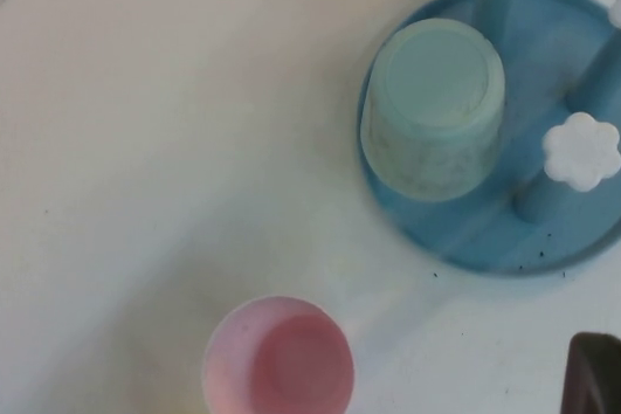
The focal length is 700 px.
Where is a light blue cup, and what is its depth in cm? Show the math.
Location: (432, 118)
Opposite edges: (366, 101), (500, 118)
Span in pixels = √((500 − 366)² + (118 − 101)²) = 135 px
Physical span ≈ 6.1 cm
Distance = focal length × physical span / span in pixels = 700 × 6.1 / 135 = 31.6 cm
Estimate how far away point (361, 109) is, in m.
0.467
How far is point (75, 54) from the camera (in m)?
0.495
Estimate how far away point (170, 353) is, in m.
0.449
